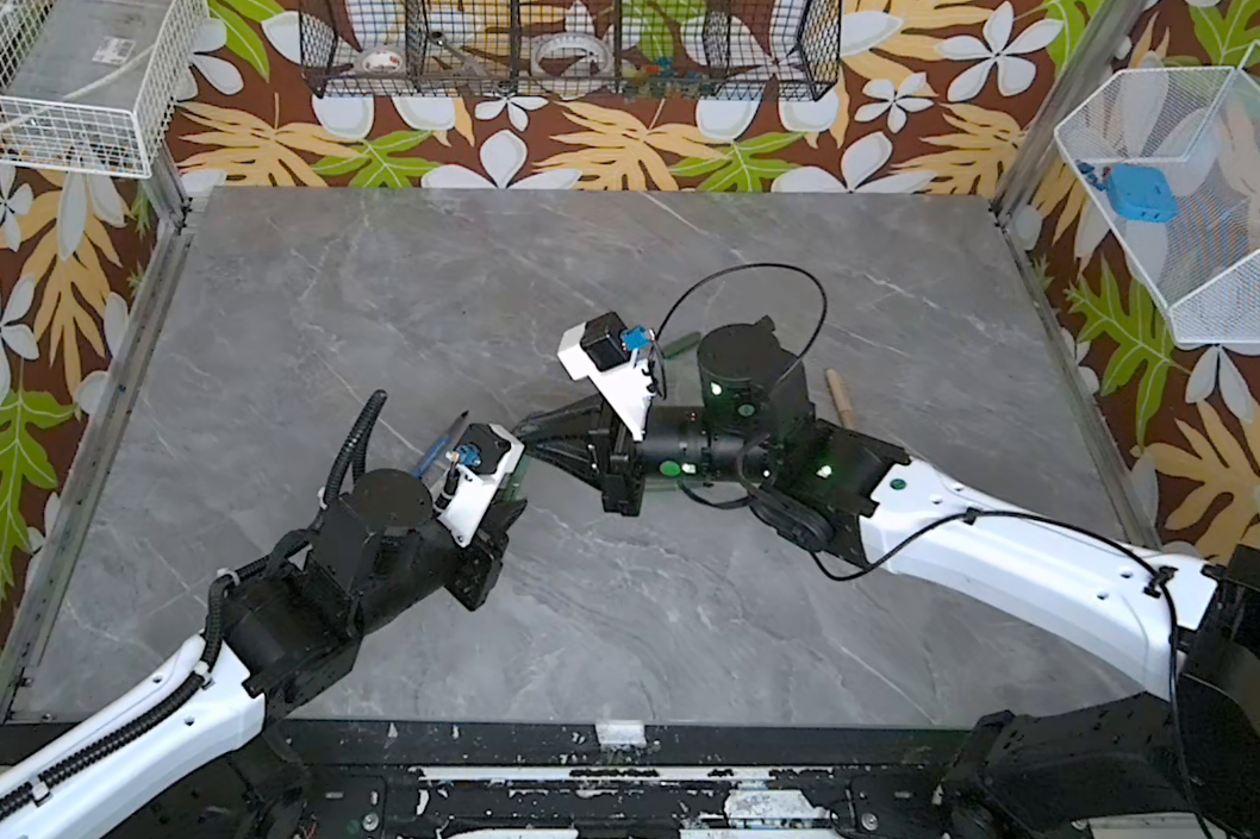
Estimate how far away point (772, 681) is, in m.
0.84
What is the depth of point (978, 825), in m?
0.65
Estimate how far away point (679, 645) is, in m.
0.86
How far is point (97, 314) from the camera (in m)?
1.08
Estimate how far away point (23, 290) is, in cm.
92.6
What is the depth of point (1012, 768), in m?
0.61
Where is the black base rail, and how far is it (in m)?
(525, 796), 0.770 m
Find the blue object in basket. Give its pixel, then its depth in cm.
(1140, 192), 87.4 cm
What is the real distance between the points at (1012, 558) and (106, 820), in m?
0.53
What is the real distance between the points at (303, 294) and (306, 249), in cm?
8.1
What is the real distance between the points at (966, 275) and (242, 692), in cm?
100.6
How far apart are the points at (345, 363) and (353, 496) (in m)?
0.50
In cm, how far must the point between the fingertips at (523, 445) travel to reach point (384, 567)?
16.3
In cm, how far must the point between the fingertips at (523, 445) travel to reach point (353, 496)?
16.9
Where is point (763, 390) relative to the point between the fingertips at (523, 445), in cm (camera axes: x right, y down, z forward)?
16.2, -6.1, -13.9
